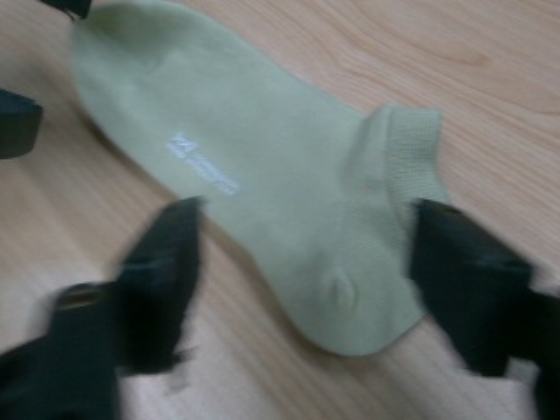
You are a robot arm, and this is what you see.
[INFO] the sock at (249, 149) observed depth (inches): 6.4
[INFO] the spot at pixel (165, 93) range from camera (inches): 7.0
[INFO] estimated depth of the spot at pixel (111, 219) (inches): 6.4
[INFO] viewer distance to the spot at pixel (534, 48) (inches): 7.3
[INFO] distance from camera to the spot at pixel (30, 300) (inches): 5.9
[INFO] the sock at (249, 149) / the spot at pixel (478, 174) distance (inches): 3.8
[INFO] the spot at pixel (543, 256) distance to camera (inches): 5.8
